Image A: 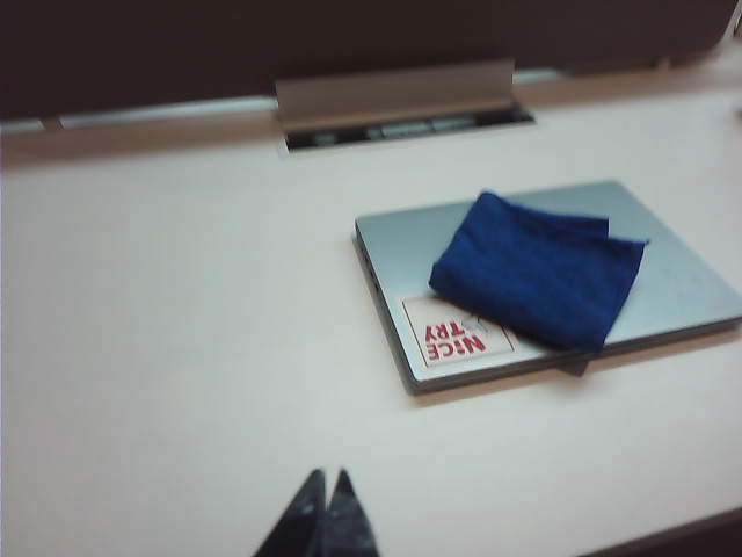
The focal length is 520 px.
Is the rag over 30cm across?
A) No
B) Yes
A
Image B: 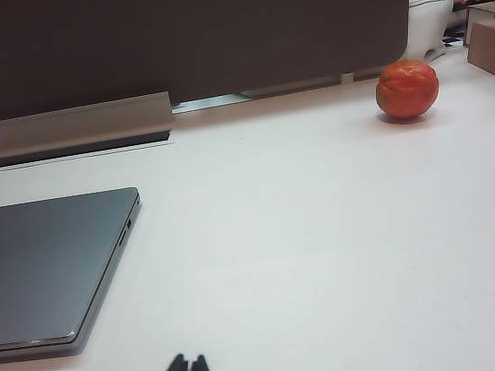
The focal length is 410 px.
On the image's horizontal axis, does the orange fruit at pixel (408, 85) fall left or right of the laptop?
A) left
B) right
B
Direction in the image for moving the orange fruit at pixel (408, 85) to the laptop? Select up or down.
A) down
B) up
A
